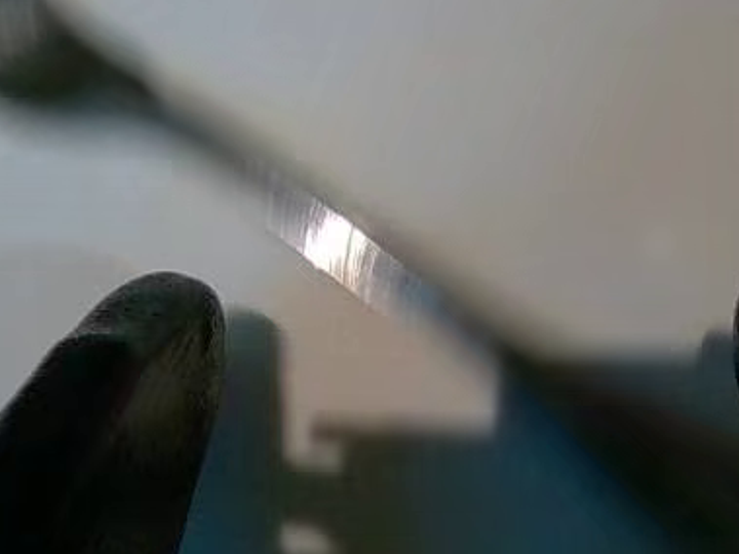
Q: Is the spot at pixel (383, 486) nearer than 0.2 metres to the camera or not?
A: Yes
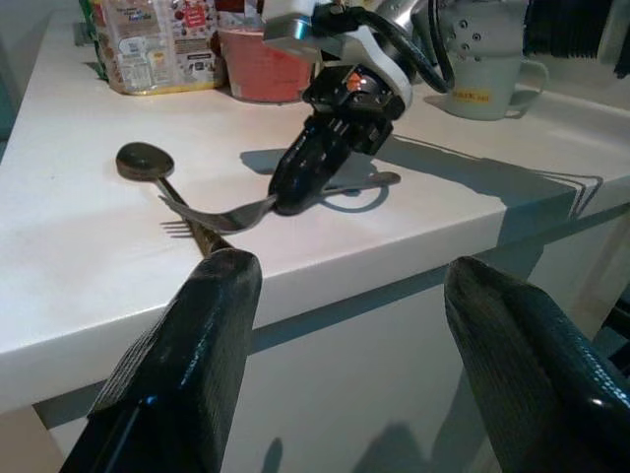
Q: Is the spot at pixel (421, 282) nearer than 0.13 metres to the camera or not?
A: No
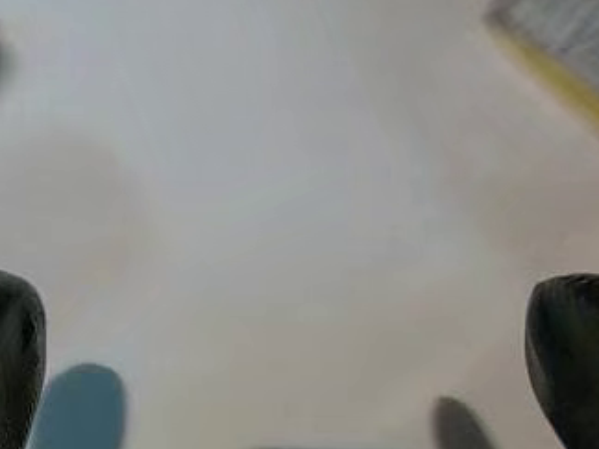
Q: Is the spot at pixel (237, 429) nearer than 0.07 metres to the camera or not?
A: No
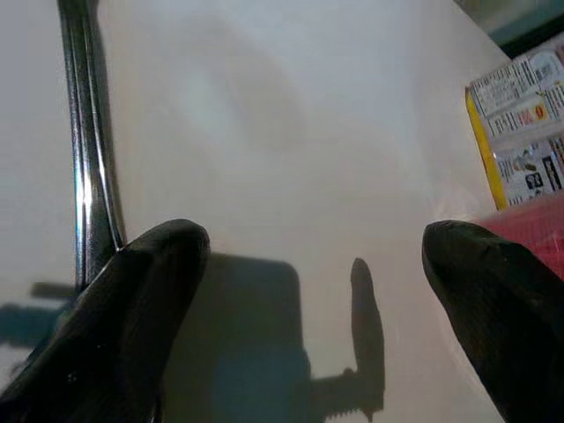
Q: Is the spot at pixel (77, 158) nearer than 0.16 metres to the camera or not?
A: Yes
